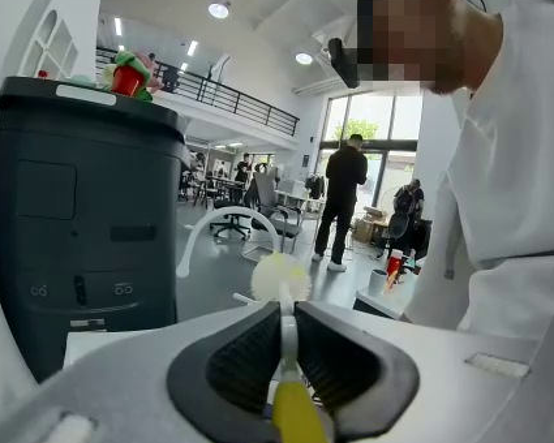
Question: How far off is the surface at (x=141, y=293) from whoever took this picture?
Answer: Estimated at 49.4 centimetres.

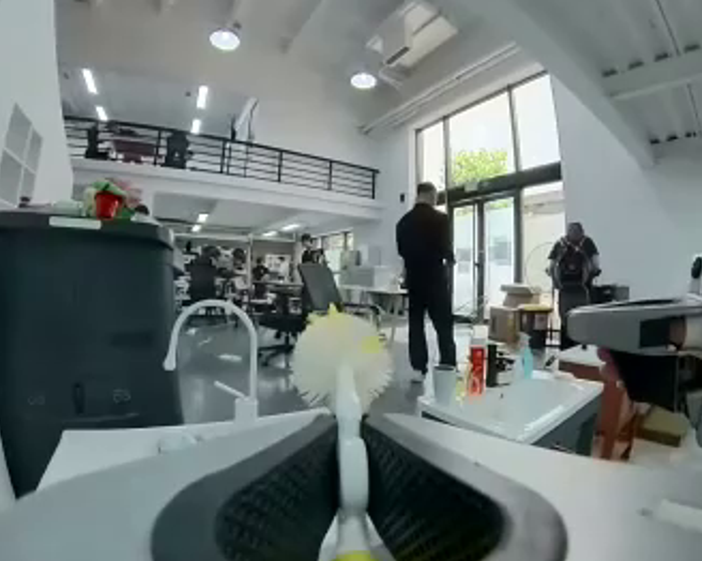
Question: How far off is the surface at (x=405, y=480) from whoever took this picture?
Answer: Estimated at 8.2 centimetres.

